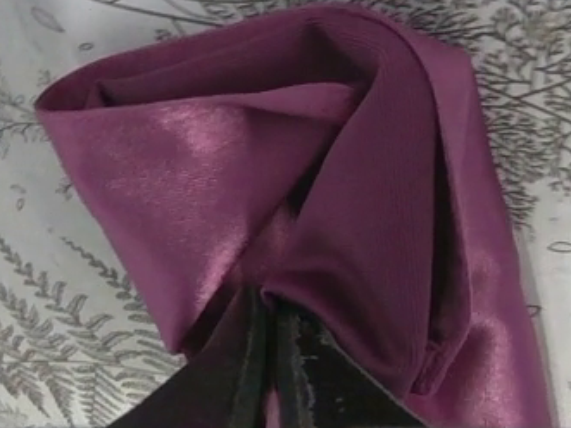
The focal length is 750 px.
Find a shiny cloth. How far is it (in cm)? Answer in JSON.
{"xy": [273, 145], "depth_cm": 14.4}
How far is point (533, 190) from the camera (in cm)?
14.3
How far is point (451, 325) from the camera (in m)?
0.146
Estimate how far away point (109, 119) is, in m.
0.150
